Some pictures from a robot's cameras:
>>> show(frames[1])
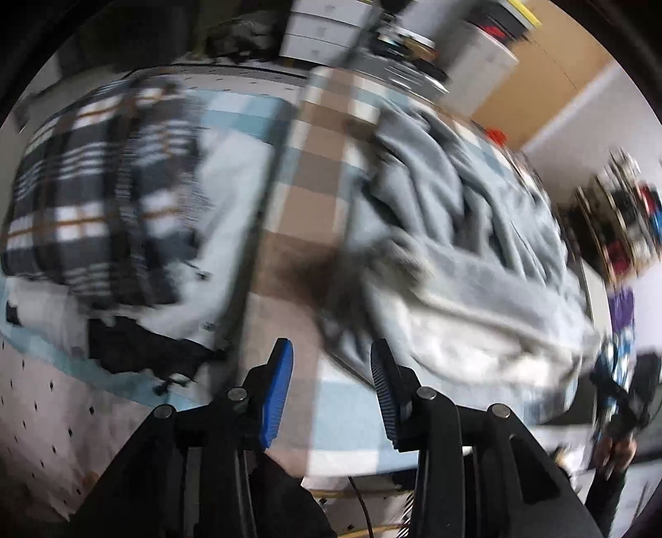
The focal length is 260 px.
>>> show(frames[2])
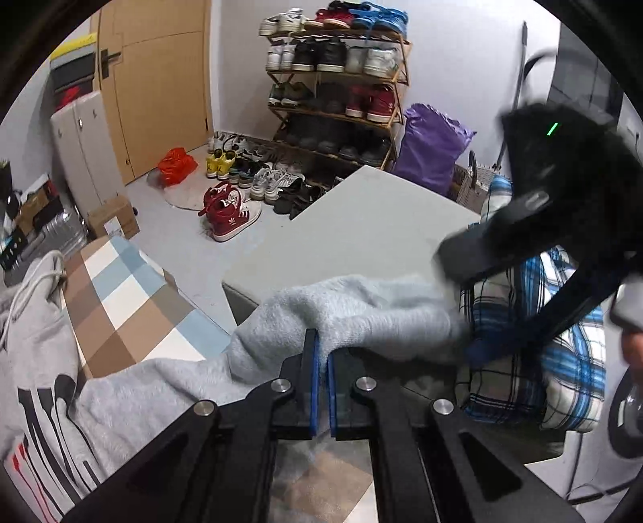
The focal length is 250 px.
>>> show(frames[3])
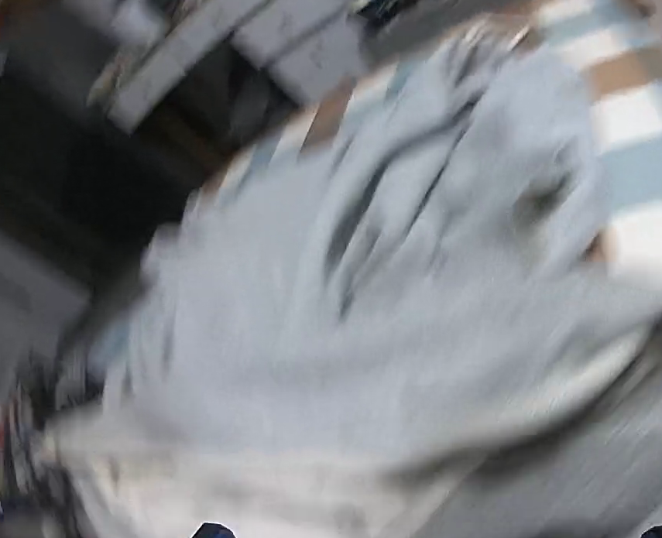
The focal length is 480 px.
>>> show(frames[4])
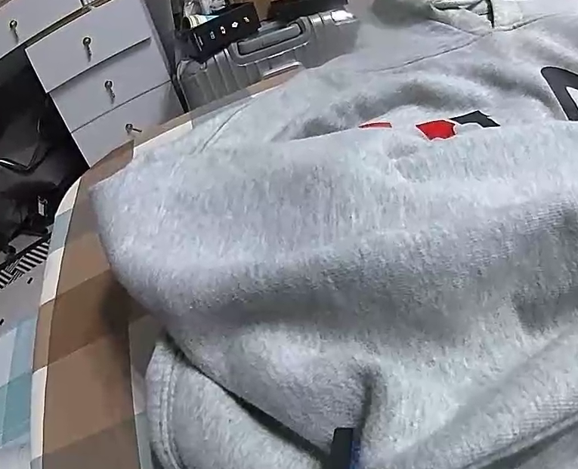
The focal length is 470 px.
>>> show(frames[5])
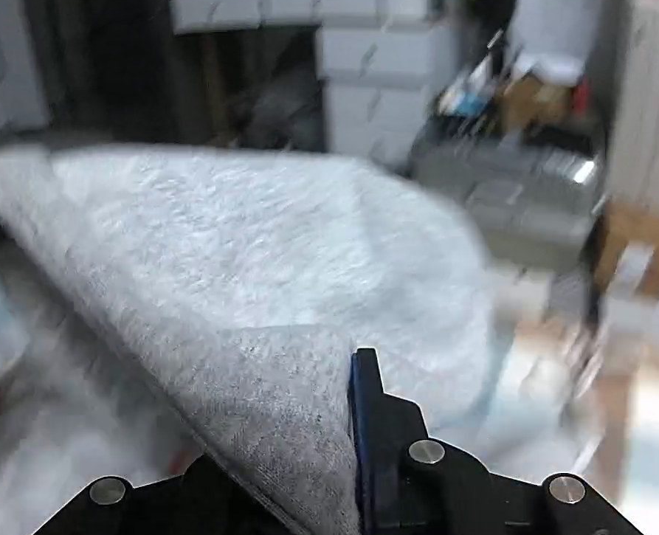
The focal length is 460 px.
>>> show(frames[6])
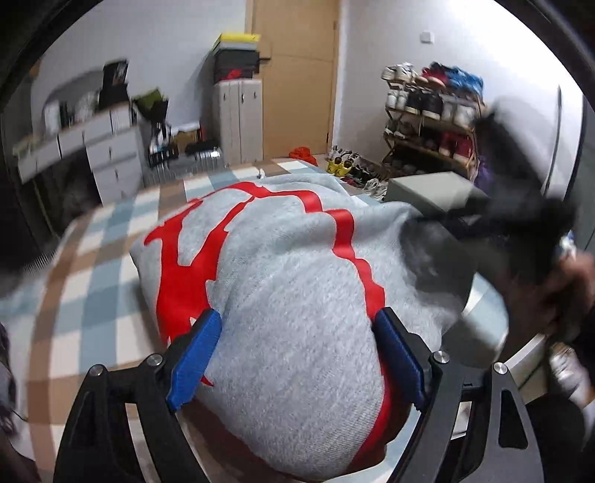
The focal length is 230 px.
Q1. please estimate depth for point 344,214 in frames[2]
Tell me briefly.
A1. Somewhere near 320 millimetres.

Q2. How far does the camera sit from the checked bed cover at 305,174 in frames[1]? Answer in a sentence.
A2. That's 246 millimetres.

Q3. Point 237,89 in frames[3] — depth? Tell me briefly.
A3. 1771 millimetres, roughly.

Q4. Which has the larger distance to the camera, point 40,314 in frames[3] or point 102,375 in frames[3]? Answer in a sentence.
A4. Point 40,314 in frames[3] is deeper.

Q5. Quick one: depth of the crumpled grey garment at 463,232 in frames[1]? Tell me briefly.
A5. About 248 millimetres from the camera.

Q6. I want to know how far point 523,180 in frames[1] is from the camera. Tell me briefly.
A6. Approximately 444 millimetres.

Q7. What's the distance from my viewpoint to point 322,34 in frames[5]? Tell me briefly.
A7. Approximately 1197 millimetres.

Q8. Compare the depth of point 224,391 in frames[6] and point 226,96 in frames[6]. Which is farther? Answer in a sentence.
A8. Point 226,96 in frames[6] is the more distant one.

